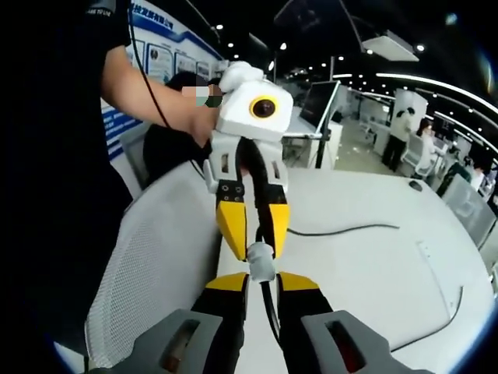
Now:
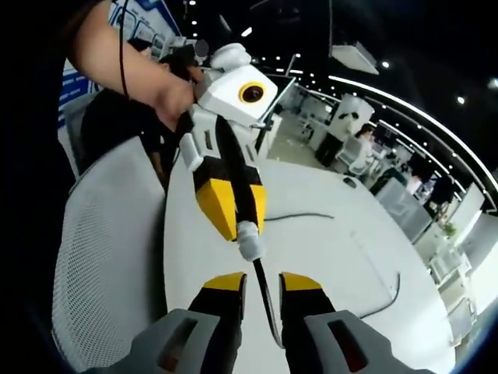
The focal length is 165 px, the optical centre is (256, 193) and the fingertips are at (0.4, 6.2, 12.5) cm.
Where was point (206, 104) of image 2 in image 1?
[222, 127]
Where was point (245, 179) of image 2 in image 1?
[265, 199]
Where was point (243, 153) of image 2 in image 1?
[267, 172]
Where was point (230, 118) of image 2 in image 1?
[253, 136]
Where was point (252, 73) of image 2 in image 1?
[258, 88]
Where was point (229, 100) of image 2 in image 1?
[242, 120]
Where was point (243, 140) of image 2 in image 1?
[269, 158]
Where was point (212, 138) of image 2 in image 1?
[231, 160]
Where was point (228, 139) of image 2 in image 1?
[250, 159]
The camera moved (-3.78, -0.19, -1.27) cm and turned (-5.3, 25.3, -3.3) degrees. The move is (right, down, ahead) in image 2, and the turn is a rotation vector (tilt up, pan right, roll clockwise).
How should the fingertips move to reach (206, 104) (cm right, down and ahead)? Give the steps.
Same point in image 1: (222, 127)
Lens distortion: too large to triangulate
Depth by eye: about 13.6 cm
Right of the camera: about -4.8 cm
Down from the camera: about -8.6 cm
From the fingertips = (right, down, depth) - fingertips = (-4.8, -8.6, 13.6) - (0.4, 6.2, 12.5) = (-5.2, -14.8, 1.1) cm
Between the fingers? no
